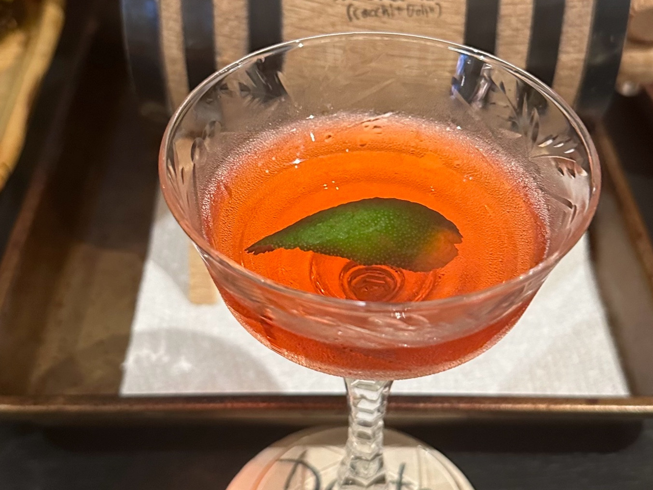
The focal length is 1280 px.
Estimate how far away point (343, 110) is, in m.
0.453
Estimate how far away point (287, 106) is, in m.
0.448
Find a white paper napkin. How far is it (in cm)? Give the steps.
Pixel: (243, 363)
Endpoints: (131, 332), (614, 348)
Span in the image = √((614 − 131)² + (348 − 332)²) = 483 px
Physical span ≈ 18.4 cm
Distance = focal length × physical span / span in the image = 1280 × 18.4 / 483 = 48.8 cm
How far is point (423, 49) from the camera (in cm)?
44.1
